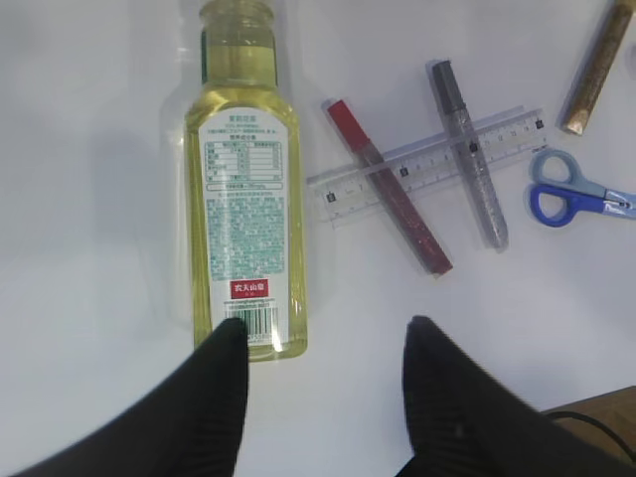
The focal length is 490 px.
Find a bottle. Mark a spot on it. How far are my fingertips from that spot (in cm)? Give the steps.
Where the fingertips would meet: pixel (328, 350), depth ≈ 12.0 cm
Bottle: pixel (241, 128), depth ≈ 24.2 cm
Forward = object depth − fingertip depth = 24.2 − 12.0 = 12.2 cm
Right of the fingertips ≈ -4.0 cm
Down from the fingertips ≈ -7.8 cm
Distance = √(forward² + right² + down²) = √(12.2² + (-4.0)² + (-7.8)²) = 15.0 cm
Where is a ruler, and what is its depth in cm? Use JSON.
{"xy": [422, 164], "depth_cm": 31.4}
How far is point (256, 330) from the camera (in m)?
0.241
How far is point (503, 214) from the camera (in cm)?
33.5
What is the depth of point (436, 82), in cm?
32.4
